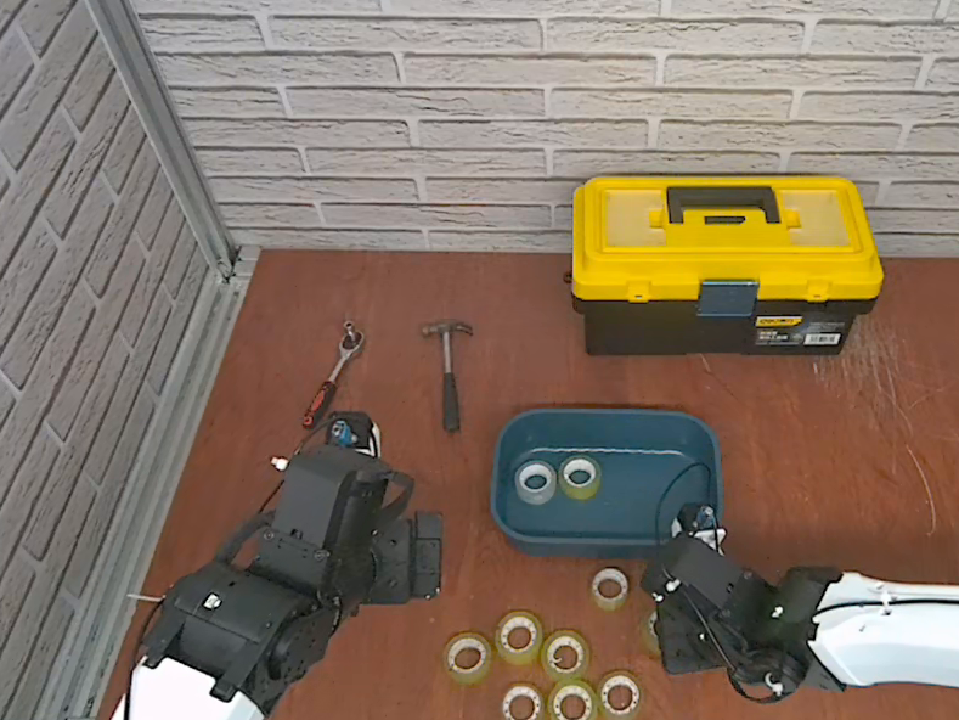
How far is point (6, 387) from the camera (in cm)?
81.6
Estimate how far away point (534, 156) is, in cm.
114.5
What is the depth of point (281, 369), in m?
1.11
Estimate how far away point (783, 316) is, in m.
1.06
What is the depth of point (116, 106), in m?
1.00
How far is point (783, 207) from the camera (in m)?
1.04
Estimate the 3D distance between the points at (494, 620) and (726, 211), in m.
0.53
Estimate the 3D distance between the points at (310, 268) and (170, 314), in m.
0.19
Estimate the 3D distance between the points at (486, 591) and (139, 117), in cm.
69.5
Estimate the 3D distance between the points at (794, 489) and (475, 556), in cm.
36.5
